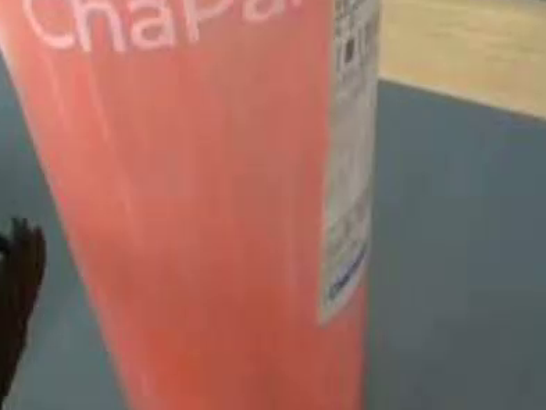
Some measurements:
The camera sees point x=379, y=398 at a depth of 21.5 cm.
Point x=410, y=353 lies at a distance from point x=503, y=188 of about 8.3 cm.
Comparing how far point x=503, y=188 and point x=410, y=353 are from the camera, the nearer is point x=410, y=353.
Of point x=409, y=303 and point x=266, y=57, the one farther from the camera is point x=409, y=303.
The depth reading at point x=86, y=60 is 10.0 cm.
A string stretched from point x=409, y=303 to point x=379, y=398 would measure 3.6 cm.
